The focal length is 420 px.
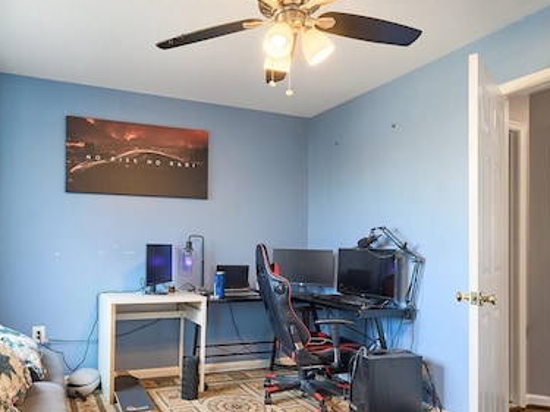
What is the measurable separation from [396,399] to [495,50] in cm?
236

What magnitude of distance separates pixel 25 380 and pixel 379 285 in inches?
107

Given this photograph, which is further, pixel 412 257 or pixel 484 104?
pixel 412 257

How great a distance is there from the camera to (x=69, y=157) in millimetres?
3457

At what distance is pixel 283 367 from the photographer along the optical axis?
13.7 ft

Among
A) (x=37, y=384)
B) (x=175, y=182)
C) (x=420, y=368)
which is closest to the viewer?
(x=37, y=384)

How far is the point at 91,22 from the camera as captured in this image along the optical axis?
2587 mm

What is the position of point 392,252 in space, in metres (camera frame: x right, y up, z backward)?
(0.90, -0.39, -3.56)

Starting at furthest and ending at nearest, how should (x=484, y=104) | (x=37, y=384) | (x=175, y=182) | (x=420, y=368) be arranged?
(x=175, y=182)
(x=420, y=368)
(x=484, y=104)
(x=37, y=384)

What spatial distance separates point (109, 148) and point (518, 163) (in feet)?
11.1

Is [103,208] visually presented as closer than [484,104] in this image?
No

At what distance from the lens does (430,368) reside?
3261 mm

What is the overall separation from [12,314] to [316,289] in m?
2.83

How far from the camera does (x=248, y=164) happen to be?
4.40 meters

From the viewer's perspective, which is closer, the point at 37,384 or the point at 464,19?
the point at 37,384

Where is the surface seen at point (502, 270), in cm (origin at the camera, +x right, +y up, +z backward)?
(131, -40, -274)

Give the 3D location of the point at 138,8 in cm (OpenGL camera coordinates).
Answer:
(-81, 114, -247)

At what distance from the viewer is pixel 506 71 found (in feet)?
9.84

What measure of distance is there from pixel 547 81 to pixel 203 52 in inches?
82.1

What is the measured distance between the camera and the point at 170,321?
3.74m

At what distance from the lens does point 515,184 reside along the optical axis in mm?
3781

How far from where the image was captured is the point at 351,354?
10.8ft

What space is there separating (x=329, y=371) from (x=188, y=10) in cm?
283
